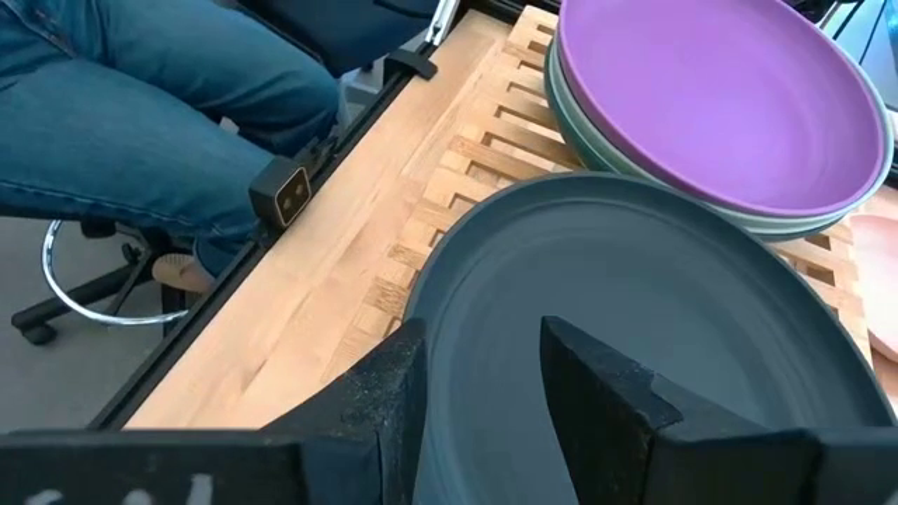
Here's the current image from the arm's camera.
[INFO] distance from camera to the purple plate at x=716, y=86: 0.280 m
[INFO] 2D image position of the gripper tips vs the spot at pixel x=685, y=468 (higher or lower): Higher
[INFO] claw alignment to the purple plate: Right: 0.156 m / up: 0.055 m
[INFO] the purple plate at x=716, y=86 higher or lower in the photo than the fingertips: Higher
